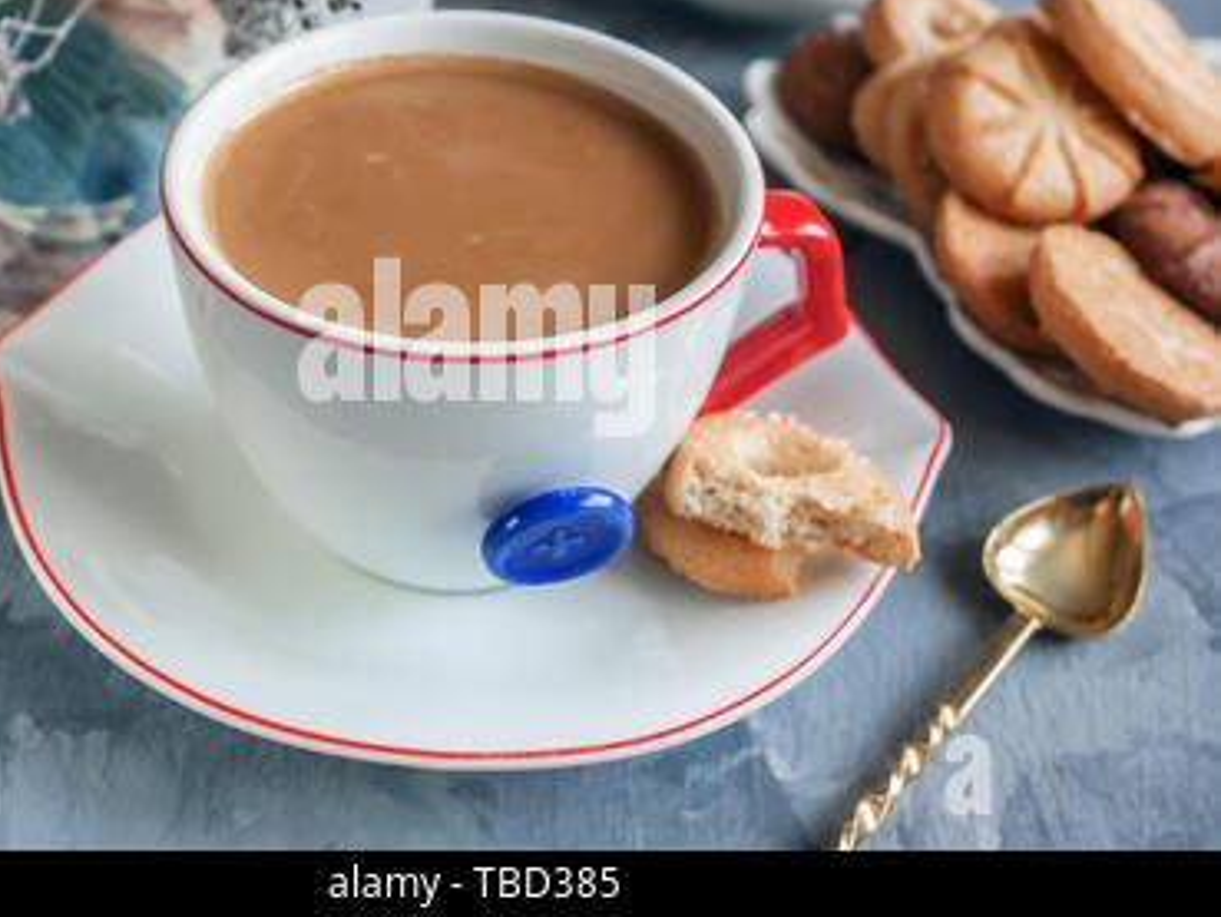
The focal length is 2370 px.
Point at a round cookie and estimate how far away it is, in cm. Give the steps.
Pixel: (1027, 130)
Opposite edges: (944, 61), (1116, 203)
Size in pixels = sqrt((1116 - 944)^2 + (203 - 61)^2) = 223 px
Physical size: about 4.2 cm
Depth = focal length * physical size / size in pixels = 2370 * 4.2 / 223 = 44.6 cm
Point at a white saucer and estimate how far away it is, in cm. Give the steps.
Pixel: (352, 630)
Opposite edges: (1, 491), (835, 643)
Size in pixels = sqrt((835 - 1)^2 + (643 - 491)^2) = 848 px
Physical size: about 13.4 cm
Depth = focal length * physical size / size in pixels = 2370 * 13.4 / 848 = 37.5 cm
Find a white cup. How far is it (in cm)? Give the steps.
Pixel: (488, 441)
Opposite edges: (210, 382), (838, 296)
Size in pixels = sqrt((838 - 210)^2 + (382 - 296)^2) = 634 px
Physical size: about 9.6 cm
Depth = focal length * physical size / size in pixels = 2370 * 9.6 / 634 = 35.9 cm
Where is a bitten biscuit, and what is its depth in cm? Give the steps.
Pixel: (789, 488)
Opposite edges: (673, 455), (914, 528)
Size in pixels = sqrt((914 - 673)^2 + (528 - 455)^2) = 252 px
Physical size: about 4.0 cm
Depth = focal length * physical size / size in pixels = 2370 * 4.0 / 252 = 37.6 cm
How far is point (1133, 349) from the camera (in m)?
0.416
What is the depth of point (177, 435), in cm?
40.2
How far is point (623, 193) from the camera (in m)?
0.377
